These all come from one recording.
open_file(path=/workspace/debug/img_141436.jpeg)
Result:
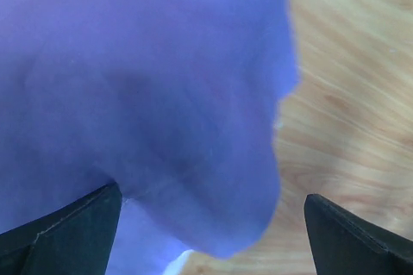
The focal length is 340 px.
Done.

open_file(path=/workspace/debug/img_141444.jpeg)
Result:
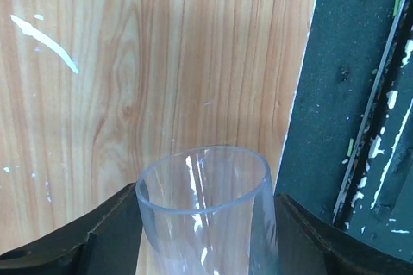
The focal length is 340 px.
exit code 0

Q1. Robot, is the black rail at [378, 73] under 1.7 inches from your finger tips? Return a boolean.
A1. False

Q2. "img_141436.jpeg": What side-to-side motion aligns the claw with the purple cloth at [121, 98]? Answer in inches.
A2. Roughly 1.5 inches left for the purple cloth at [121, 98].

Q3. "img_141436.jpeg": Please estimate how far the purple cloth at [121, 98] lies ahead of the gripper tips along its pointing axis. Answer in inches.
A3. Roughly 1.1 inches.

